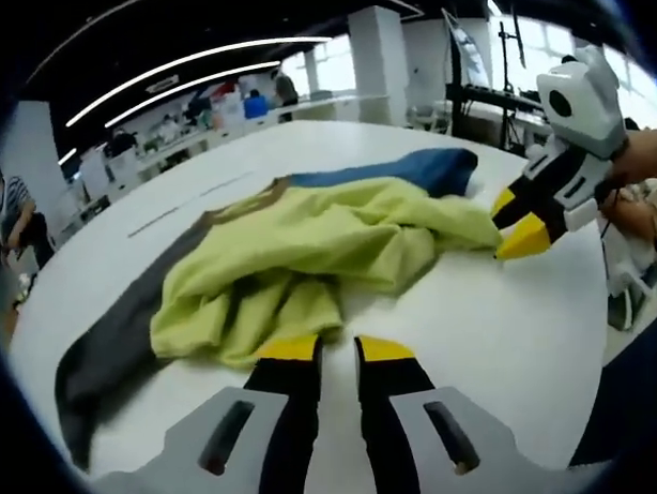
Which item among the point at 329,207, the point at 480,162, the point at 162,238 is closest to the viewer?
the point at 329,207

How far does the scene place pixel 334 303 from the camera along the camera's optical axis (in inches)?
5.68

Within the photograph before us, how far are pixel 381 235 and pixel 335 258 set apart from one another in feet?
0.111

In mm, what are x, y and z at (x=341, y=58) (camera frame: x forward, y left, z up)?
(3429, -228, 3817)

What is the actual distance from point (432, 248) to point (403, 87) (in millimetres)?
4157

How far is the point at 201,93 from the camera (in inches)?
149.51

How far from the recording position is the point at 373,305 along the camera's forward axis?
0.141 meters

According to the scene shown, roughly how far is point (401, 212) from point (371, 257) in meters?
0.047

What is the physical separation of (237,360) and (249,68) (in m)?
6.281

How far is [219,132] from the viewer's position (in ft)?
6.080

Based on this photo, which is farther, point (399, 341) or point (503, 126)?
point (503, 126)

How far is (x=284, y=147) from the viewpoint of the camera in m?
0.540

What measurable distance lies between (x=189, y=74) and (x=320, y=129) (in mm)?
5511

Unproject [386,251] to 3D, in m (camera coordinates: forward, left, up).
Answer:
(0.144, -0.038, -0.003)

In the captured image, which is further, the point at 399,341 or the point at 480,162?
the point at 480,162

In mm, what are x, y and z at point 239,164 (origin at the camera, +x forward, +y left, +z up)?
(491, 216, 196)

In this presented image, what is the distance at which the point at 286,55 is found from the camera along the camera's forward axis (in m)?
4.098

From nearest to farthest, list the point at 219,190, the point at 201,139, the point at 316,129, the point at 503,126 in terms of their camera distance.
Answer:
the point at 219,190, the point at 316,129, the point at 503,126, the point at 201,139

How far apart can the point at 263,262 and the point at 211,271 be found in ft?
0.147

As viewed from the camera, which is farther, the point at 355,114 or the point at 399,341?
the point at 355,114

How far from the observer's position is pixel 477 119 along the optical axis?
128.1cm

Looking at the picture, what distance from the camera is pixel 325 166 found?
1.201 ft

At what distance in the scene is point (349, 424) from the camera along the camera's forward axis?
85 millimetres
